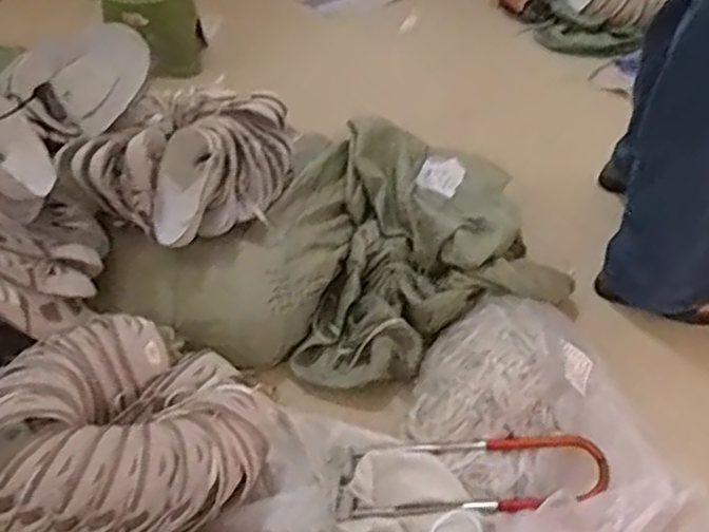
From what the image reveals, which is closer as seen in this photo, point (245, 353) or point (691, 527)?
point (691, 527)

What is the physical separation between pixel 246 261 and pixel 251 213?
0.272ft

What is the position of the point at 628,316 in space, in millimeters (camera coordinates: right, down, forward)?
(498, 91, 1313)

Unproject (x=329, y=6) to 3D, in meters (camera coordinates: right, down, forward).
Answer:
(-0.084, -0.879, 2.452)

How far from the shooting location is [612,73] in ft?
6.37

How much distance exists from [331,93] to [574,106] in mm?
762

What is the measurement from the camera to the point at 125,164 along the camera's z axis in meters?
1.18

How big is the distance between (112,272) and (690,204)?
97.8 centimetres

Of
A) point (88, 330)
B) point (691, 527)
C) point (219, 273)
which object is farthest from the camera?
point (219, 273)

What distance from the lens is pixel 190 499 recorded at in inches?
35.77

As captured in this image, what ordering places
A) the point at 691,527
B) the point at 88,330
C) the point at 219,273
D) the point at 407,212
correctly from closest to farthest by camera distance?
the point at 691,527 < the point at 88,330 < the point at 219,273 < the point at 407,212

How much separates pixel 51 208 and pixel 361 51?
53.79 inches

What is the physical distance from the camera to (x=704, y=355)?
4.131 feet

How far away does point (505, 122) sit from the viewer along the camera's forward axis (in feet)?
7.35

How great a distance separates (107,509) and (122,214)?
1.708ft

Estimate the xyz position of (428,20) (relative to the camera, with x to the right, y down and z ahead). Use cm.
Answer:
(23.7, -78.2, 230.1)

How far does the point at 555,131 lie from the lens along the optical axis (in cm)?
215.1

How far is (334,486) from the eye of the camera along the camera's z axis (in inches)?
41.50

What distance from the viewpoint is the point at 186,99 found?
140.7 centimetres

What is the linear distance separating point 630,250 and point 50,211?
1.01m

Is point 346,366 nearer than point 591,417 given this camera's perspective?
No

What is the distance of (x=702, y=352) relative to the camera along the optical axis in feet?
4.15

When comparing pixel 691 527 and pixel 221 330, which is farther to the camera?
pixel 221 330
